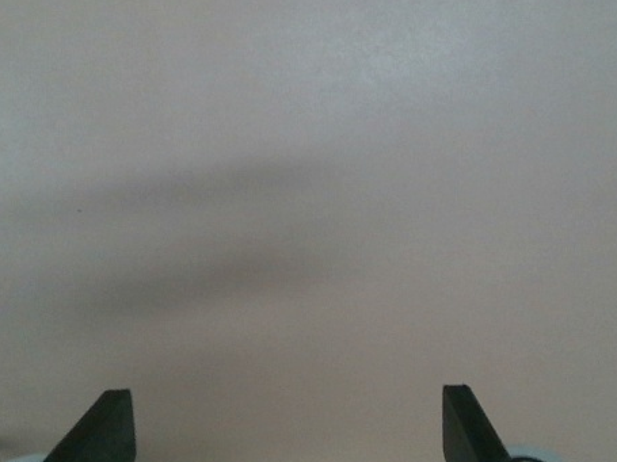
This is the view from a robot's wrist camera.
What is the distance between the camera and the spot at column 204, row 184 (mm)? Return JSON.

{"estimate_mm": 543}

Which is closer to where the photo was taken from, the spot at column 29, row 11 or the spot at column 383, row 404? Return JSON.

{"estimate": "spot at column 29, row 11"}

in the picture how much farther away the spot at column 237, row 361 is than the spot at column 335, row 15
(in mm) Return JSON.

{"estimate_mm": 89}

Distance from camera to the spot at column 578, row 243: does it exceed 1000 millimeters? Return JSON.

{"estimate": false}

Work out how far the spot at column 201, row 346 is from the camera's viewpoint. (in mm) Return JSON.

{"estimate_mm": 586}

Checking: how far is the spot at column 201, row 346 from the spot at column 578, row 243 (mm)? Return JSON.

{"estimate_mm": 422}

